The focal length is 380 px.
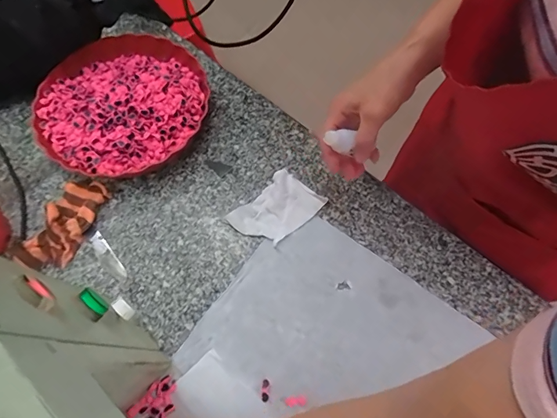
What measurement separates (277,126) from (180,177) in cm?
16.4

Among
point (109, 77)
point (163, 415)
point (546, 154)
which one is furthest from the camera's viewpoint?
point (109, 77)

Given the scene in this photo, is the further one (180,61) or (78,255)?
(180,61)

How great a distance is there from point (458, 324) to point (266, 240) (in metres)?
0.262

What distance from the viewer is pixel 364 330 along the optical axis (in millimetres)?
455

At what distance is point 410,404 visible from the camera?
24.1 cm

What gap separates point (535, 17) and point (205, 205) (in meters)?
0.412

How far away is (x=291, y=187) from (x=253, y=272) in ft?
0.428

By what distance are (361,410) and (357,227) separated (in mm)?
271

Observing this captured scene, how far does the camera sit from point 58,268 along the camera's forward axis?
19.57 inches

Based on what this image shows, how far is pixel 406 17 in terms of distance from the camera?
2.125 metres

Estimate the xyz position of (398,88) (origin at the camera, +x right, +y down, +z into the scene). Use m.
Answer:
(0.118, -0.118, 0.369)

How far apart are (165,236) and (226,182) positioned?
0.114 metres

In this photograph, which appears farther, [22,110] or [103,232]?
[22,110]

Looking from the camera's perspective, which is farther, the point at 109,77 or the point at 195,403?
the point at 109,77

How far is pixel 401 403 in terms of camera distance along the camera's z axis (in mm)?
248

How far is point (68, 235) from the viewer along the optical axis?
497 mm

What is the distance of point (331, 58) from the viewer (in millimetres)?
2231

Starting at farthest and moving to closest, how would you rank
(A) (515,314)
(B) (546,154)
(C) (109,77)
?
(C) (109,77), (A) (515,314), (B) (546,154)

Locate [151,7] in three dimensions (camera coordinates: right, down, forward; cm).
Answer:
(-36.7, -58.2, 108.7)

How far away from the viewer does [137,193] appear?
535 millimetres

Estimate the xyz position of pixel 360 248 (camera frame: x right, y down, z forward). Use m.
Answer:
(0.108, 0.053, 0.499)

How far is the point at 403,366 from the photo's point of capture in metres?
0.442
